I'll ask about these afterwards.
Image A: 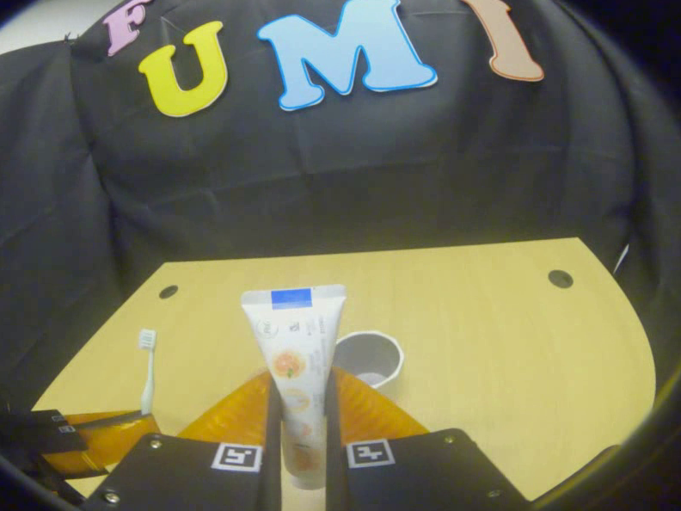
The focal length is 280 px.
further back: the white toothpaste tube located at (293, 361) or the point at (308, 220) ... The point at (308, 220).
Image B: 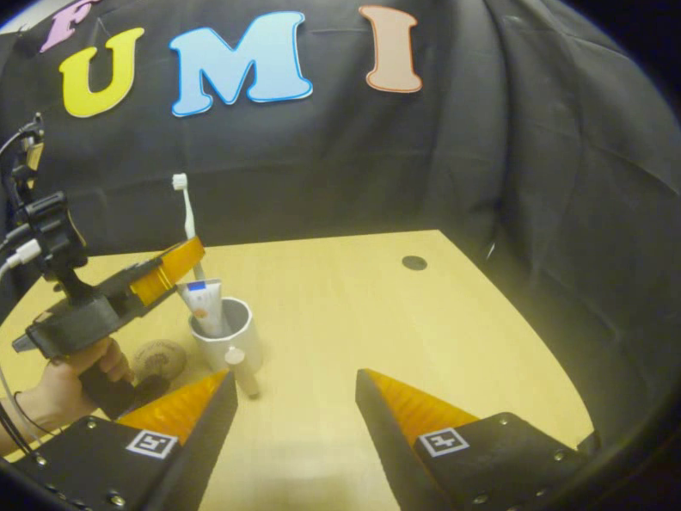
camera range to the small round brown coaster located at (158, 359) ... 291 mm.
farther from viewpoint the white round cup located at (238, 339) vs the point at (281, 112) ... The point at (281, 112).
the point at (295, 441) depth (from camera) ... 230 mm.
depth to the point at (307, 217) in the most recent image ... 690 mm.
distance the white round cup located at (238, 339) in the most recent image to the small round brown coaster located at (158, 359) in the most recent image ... 157 mm.
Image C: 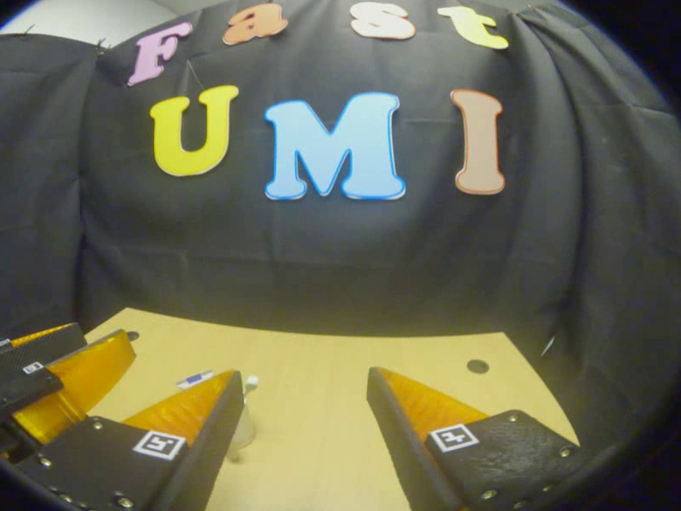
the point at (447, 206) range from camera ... 647 mm.
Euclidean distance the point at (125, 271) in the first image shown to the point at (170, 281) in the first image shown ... 456 mm.
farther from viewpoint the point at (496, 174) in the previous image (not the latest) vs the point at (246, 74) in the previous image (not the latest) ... The point at (496, 174) in the previous image (not the latest).
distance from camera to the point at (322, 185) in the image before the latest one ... 653 mm.
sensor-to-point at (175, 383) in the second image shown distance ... 265 mm.
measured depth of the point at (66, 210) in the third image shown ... 625 mm.
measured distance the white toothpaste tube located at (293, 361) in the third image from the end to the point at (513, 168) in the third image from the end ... 601 mm.
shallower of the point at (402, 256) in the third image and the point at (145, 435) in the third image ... The point at (145, 435) in the third image.
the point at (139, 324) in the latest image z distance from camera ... 594 mm.
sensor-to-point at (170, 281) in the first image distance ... 566 mm.
